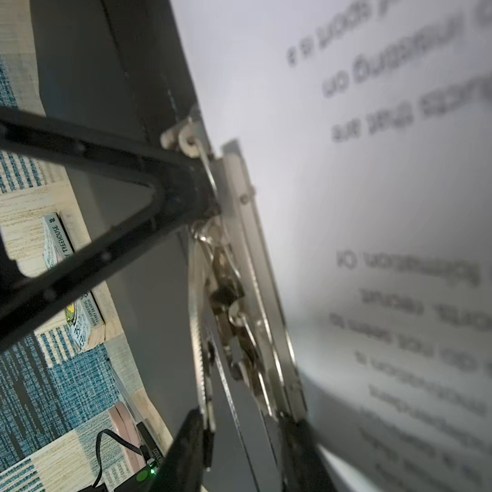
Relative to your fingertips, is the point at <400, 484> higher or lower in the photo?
Lower.

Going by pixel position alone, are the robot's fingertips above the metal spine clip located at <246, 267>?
No.

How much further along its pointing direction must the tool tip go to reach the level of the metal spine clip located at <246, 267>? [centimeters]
About 1.5 centimeters.

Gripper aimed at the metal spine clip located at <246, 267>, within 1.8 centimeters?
No

